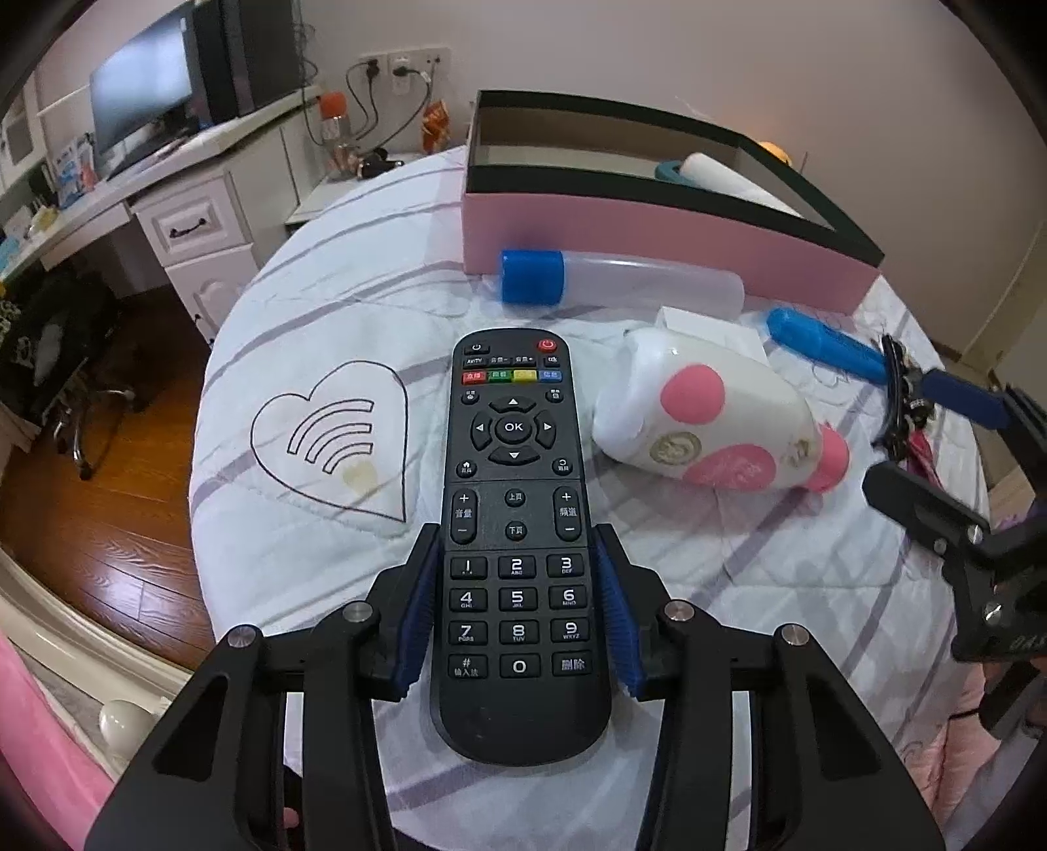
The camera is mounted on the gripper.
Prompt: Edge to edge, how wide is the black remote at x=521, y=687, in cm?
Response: 3.9 cm.

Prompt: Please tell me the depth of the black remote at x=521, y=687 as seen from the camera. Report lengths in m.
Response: 0.083 m.

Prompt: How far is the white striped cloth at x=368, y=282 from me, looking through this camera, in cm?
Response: 18.1 cm.

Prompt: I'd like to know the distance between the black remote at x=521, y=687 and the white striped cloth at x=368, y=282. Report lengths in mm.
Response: 182 mm.

